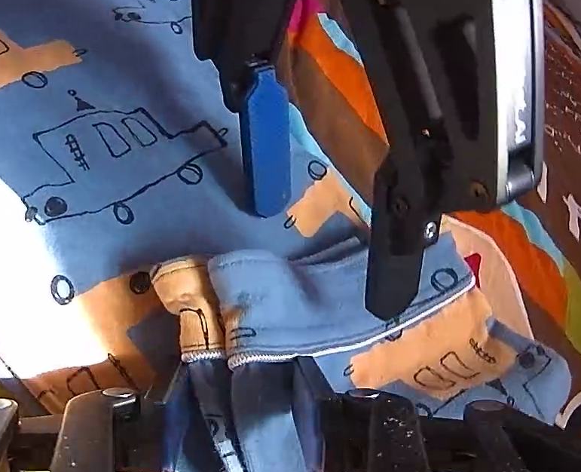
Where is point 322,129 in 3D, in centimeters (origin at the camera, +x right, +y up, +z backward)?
(1.8, 5.9, -31.0)

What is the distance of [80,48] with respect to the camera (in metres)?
0.22

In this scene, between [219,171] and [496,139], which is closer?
[496,139]

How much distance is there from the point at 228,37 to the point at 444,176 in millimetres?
103

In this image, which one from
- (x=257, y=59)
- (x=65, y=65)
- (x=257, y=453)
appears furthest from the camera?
(x=65, y=65)

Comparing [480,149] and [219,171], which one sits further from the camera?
[219,171]

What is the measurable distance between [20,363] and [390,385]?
12.8 cm

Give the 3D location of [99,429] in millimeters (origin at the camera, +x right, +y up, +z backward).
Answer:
(-29, -30, -81)

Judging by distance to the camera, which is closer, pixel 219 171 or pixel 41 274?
pixel 41 274

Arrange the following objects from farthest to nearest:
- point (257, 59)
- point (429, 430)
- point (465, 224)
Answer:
point (465, 224), point (257, 59), point (429, 430)

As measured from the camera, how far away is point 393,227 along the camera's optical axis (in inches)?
5.31

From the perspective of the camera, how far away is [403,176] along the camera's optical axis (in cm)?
12.1

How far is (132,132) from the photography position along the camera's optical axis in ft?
0.70

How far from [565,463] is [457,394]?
0.13 metres

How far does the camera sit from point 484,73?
0.295 ft

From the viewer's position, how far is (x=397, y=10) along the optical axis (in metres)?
0.10

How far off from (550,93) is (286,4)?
2.126ft

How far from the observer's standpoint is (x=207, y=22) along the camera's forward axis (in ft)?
0.60

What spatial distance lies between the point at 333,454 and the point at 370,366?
10.1cm

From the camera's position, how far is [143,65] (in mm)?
239

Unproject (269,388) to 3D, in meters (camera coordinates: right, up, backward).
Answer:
(-0.005, -0.039, -0.140)

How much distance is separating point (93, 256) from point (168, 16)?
158mm

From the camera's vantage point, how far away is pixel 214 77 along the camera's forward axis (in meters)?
0.26
